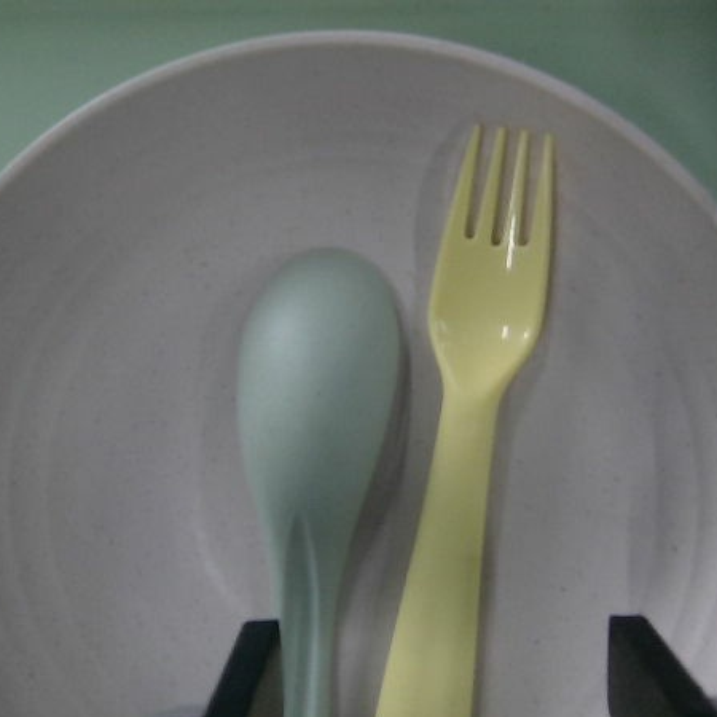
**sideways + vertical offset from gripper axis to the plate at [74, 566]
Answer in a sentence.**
I'd say 85 millimeters left and 14 millimeters up.

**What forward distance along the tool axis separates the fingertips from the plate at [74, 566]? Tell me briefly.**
Around 13 millimeters forward.

